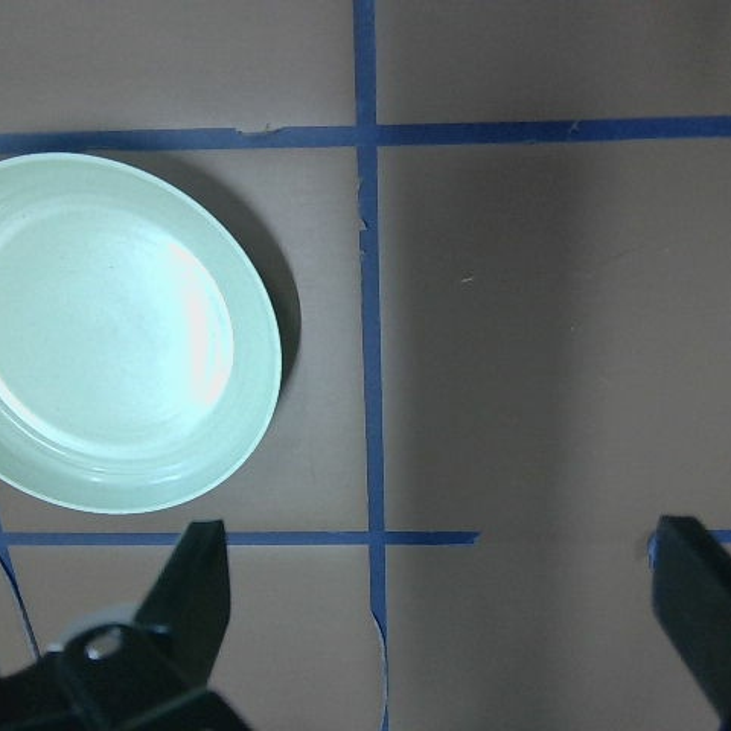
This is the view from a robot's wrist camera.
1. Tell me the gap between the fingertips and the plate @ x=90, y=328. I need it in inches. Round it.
Looks like 11 inches.
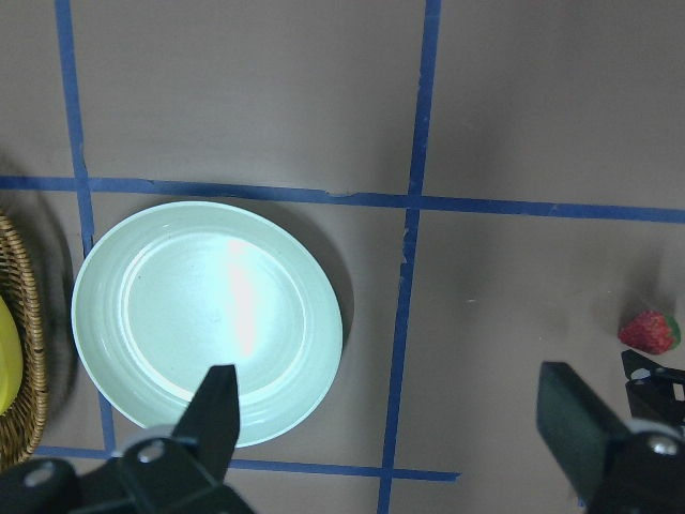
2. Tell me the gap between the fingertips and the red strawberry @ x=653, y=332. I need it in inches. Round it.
Looks like 11 inches.
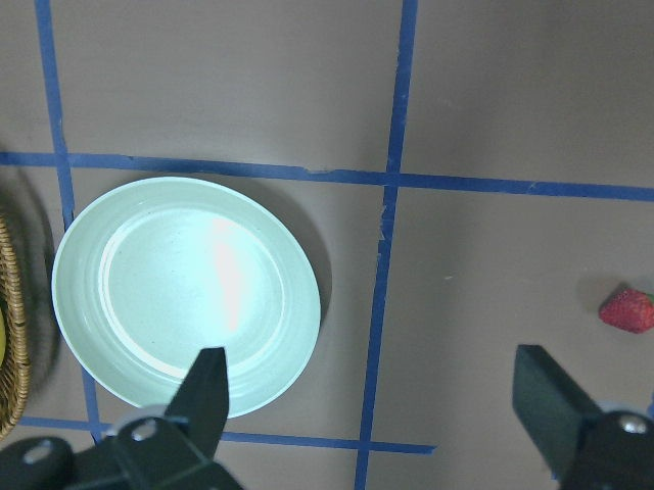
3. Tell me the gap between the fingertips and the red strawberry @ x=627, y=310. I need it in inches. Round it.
Looks like 11 inches.
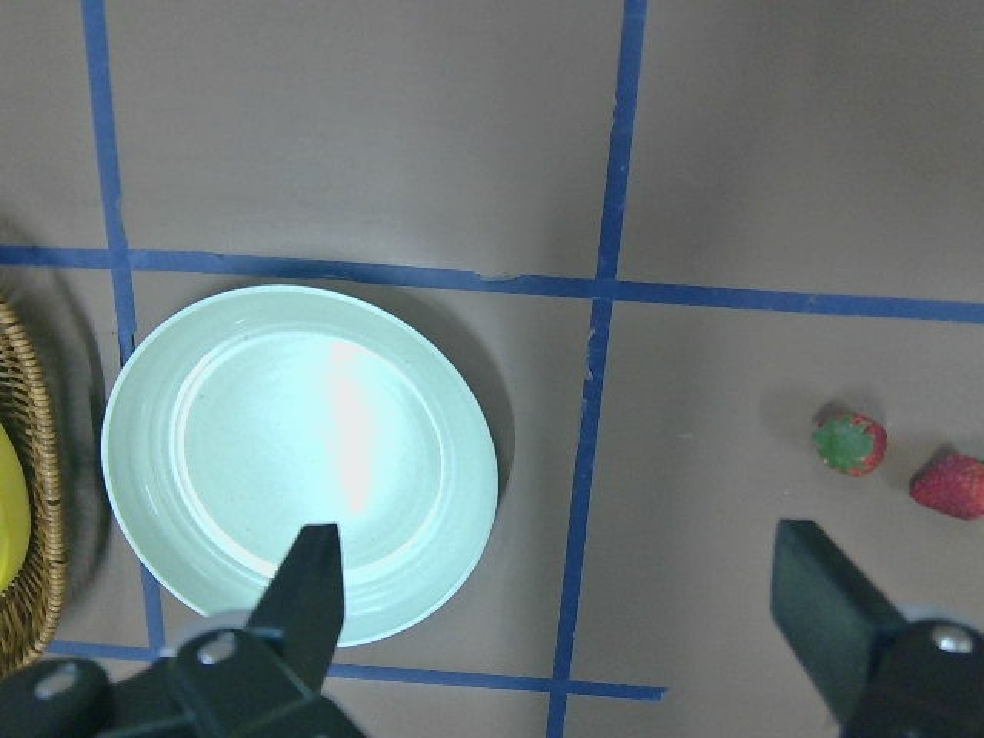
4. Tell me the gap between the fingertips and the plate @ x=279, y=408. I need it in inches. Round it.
Looks like 10 inches.
